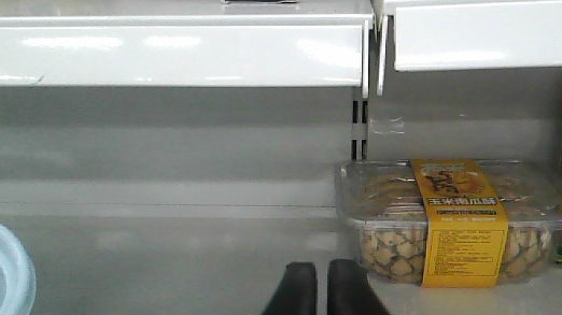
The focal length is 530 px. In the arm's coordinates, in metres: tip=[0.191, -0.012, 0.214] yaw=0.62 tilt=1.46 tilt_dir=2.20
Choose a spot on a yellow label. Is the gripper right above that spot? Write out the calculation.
Yellow label: at (464, 223)
Spot straight below the gripper: (320, 298)
Offset right in the image ≈ 0.131 m
Offset up in the image ≈ 0.319 m
Image right, in the arm's axes = (cos(yaw), sin(yaw)) = (cos(0.62), sin(0.62)) = (0.814, 0.581)
Image up, in the arm's axes = (-sin(yaw), cos(yaw)) = (-0.581, 0.814)
Move = offset right × image right + offset up × image up = 0.131 × (0.814, 0.581) + 0.319 × (-0.581, 0.814) = (-0.079, 0.336) m
Target = tip + move = (0.191, -0.012) + (-0.079, 0.336) = (0.112, 0.324) m
Length of the move = √((-0.079)² + 0.336²) = 0.345 m
Lined up (within 0.02 m)? 0.345 ≥ 0.02, so no
